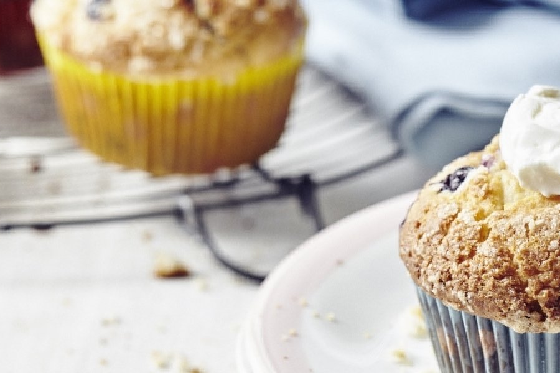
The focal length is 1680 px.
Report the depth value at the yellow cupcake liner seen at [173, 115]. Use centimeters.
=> 49.6
